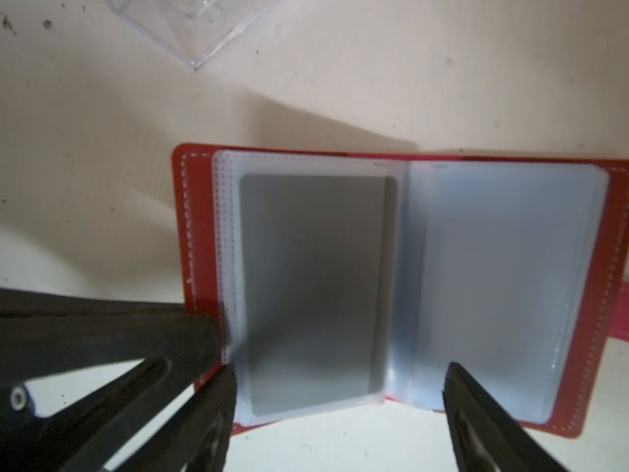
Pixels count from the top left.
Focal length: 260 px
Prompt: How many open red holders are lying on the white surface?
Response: One

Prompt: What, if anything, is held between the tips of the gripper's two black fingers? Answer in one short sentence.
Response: The fingers are open and nothing is gripped between their tips.

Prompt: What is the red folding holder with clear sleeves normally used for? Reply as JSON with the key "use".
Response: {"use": "holding and protecting cards"}

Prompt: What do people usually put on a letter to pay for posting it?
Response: A postage stamp

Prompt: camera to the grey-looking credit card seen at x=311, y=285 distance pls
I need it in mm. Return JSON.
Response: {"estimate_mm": 99}

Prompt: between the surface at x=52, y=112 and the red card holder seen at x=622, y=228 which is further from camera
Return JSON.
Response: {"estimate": "surface at x=52, y=112"}

